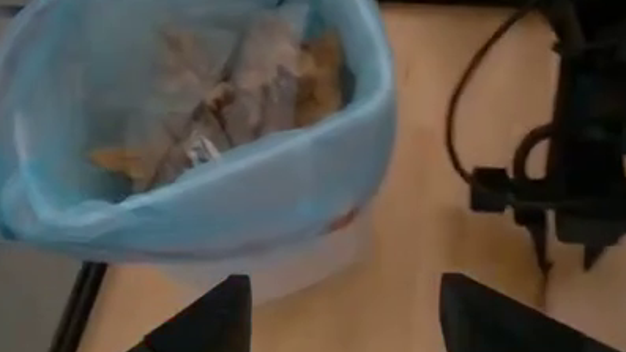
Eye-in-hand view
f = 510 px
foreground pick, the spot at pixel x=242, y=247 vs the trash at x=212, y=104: The spot at pixel x=242, y=247
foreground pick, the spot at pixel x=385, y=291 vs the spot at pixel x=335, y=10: The spot at pixel x=335, y=10
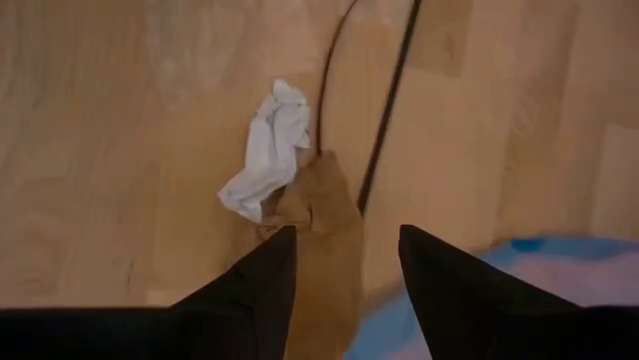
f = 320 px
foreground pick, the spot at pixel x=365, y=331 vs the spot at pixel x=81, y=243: The spot at pixel x=81, y=243
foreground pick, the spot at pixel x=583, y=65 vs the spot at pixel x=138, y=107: The spot at pixel x=138, y=107
